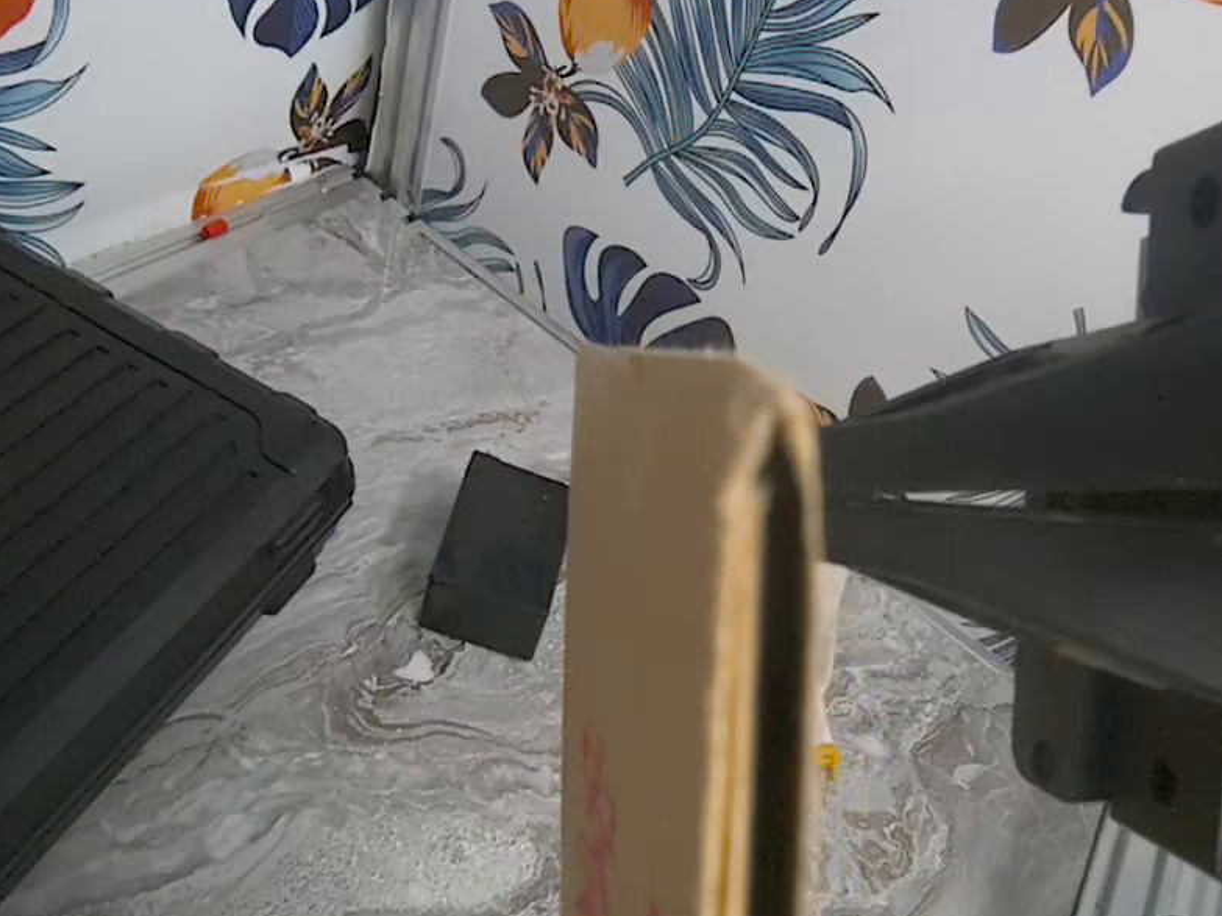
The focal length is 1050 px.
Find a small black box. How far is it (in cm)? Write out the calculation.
Location: (501, 551)
Endpoints: (473, 641), (530, 471)
Apparent size = √((530 − 473)² + (641 − 471)²) = 179 px
Physical size ≈ 11.1 cm
Depth = focal length × physical size / apparent size = 1050 × 11.1 / 179 = 65.1 cm
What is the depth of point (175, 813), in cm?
49.3
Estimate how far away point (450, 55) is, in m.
0.830
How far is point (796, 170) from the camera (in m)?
0.727
